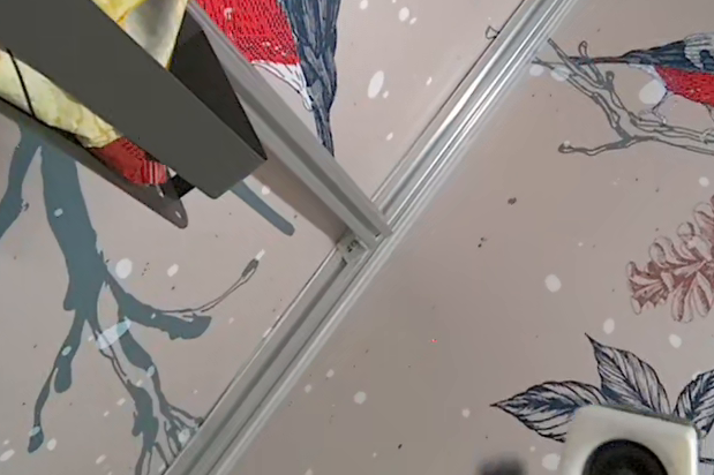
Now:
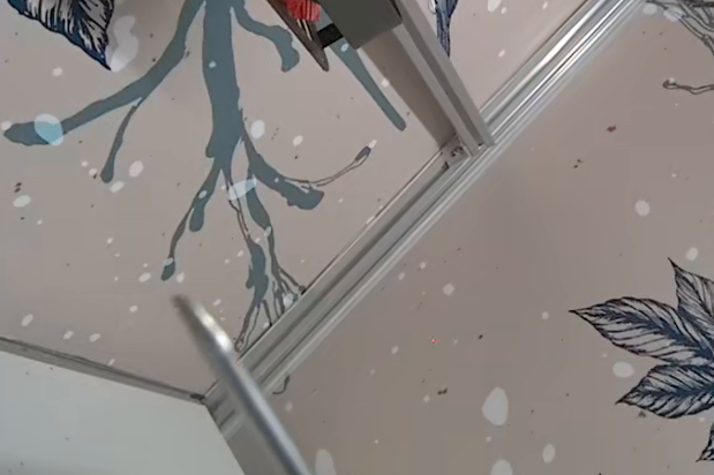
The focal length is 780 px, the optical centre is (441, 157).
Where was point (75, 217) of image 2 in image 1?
out of view
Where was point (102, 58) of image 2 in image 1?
out of view
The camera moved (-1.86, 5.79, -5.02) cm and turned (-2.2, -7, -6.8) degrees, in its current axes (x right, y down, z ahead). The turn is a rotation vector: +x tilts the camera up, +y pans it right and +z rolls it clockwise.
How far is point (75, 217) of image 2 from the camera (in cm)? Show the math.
Same point in image 1: out of view, so can't triangulate
Estimated depth ≈ 64.1 cm
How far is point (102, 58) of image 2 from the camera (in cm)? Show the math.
Same point in image 1: out of view, so can't triangulate
Estimated depth ≈ 57.8 cm
